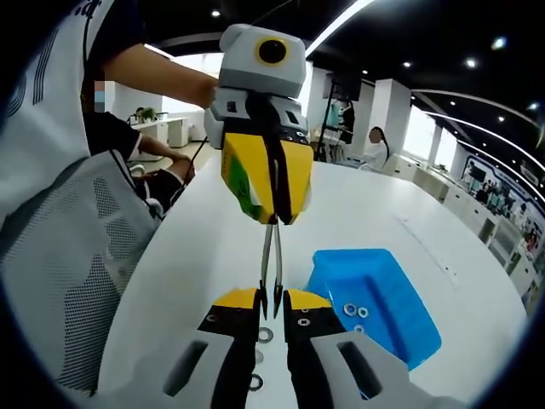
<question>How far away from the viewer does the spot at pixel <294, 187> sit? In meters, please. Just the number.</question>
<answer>0.092</answer>
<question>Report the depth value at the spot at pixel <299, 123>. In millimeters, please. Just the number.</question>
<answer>130</answer>
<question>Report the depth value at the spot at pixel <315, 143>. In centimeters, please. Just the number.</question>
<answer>224.4</answer>
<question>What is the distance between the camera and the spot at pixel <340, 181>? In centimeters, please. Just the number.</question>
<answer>61.8</answer>
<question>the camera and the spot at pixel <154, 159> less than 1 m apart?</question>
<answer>No</answer>
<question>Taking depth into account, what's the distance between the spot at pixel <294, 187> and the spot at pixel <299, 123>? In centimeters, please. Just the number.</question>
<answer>6.9</answer>
